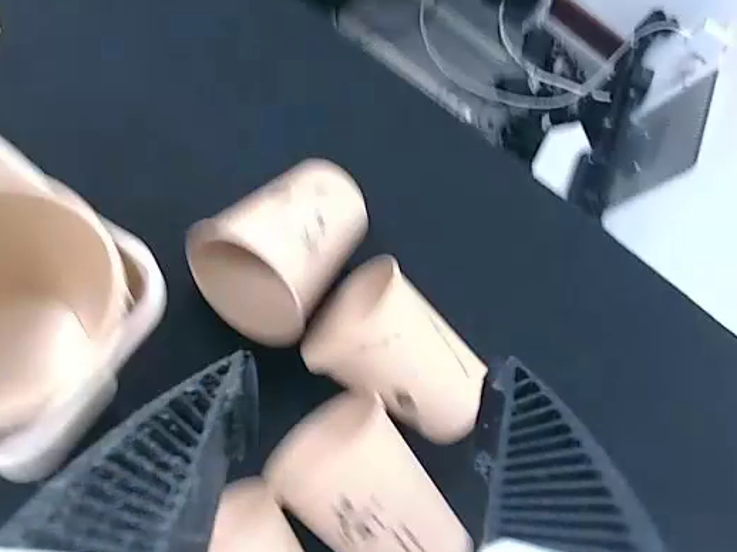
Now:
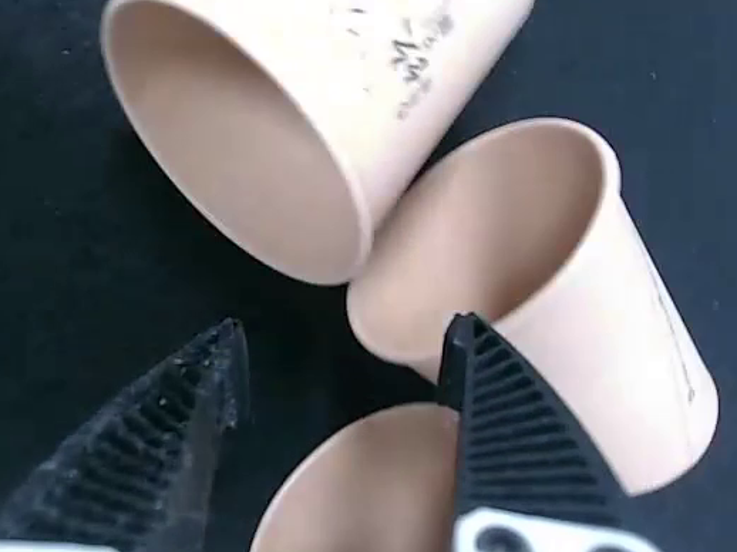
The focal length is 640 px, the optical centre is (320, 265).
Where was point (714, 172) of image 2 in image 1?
[496, 269]
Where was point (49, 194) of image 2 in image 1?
[165, 327]
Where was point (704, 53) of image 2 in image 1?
[474, 211]
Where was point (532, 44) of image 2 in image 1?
[380, 223]
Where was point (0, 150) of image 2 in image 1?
hidden
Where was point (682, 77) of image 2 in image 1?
[464, 225]
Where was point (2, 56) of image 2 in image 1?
hidden
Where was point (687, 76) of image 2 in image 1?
[467, 223]
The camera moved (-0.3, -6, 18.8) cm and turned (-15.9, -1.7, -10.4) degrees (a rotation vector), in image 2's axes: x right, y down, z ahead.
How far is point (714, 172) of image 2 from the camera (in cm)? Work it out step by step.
Same point in image 1: (496, 269)
Lens distortion: small
Corrected for the turn = (496, 269) rotated by (15.9, 1.7, 10.4) degrees = (535, 123)
Parallax in x = 535 - 714 = -179 px
Pixels from centre = 535 - 320 = 215 px
Depth = (focal length × move right - pixels from centre × move ahead) / parallax = (640 × (-0.3) - 215 × 18.8) / (-179) = (-192 - 4042) / (-179) = -4234 / (-179) = 23.7 cm
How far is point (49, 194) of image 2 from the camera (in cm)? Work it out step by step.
Same point in image 1: (165, 327)
Lens distortion: small
Corrected for the turn = (165, 327) rotated by (15.9, 1.7, 10.4) degrees = (190, 121)
Parallax in x = 190 - 49 = 141 px
Pixels from centre = 190 - 320 = -130 px
Depth = (focal length × move right - pixels from centre × move ahead) / parallax = (640 × (-0.3) - (-130) × 18.8) / 141 = (-192 - (-2444)) / 141 = 2252 / 141 = 16.0 cm
